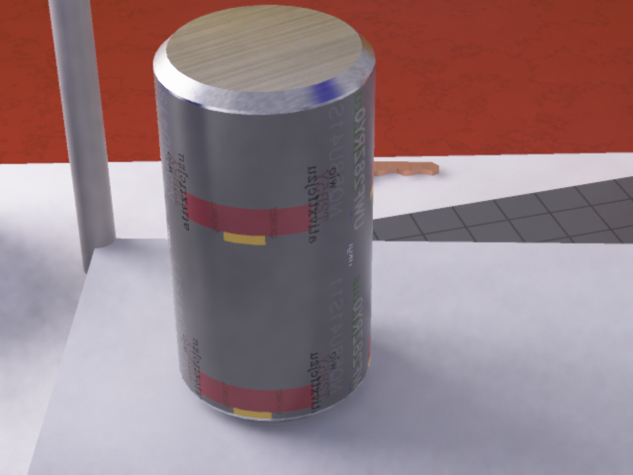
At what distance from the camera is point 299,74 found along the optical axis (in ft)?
1.252

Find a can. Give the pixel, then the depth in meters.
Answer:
(269, 207), 0.390 meters

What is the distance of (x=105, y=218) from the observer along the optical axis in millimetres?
521

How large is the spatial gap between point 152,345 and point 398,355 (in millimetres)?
87

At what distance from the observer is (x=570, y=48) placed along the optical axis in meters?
2.250

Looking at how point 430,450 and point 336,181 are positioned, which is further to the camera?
point 430,450

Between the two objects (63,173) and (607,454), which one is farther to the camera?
(63,173)

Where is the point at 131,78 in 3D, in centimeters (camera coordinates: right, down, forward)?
(-30.0, -25.7, 217.4)

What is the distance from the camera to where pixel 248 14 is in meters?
0.415

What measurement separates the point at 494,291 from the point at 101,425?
0.155 meters

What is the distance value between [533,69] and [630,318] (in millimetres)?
1745

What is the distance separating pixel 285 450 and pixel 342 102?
0.119 m

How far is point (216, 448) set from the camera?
431mm

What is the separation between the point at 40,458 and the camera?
428 millimetres

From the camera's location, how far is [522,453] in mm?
428

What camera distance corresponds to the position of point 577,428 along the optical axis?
43.7 centimetres

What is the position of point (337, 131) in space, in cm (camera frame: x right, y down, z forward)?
(0.6, -3.0, 38.5)

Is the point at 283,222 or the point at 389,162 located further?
the point at 389,162
